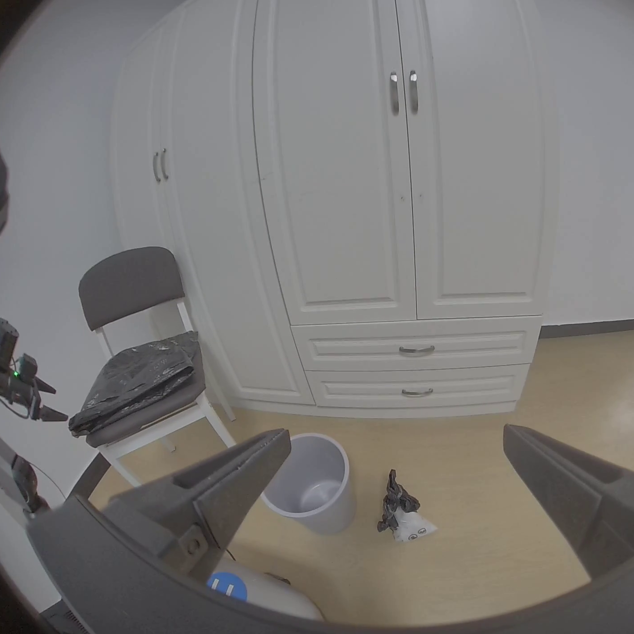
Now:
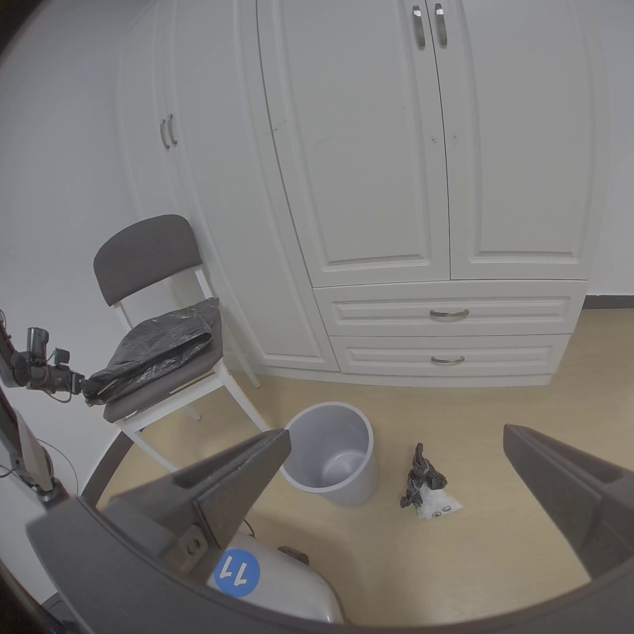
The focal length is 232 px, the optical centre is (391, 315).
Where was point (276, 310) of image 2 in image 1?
[254, 345]
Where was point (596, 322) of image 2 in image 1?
[557, 350]
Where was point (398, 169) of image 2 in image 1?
[371, 222]
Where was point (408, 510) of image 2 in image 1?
[385, 534]
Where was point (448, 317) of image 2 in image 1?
[416, 353]
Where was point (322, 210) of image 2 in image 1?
[302, 255]
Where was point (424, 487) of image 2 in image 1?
[399, 510]
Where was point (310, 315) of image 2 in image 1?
[287, 351]
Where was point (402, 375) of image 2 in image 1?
[375, 407]
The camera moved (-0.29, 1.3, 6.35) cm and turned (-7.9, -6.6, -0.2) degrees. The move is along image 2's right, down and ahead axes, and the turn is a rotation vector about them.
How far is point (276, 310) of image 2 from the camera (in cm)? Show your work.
Match in image 1: (254, 345)
Lens distortion: too large to triangulate
Estimated depth ≈ 75.1 cm
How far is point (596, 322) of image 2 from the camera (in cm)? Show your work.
Match in image 1: (557, 350)
Lens distortion: too large to triangulate
Estimated depth ≈ 100.9 cm
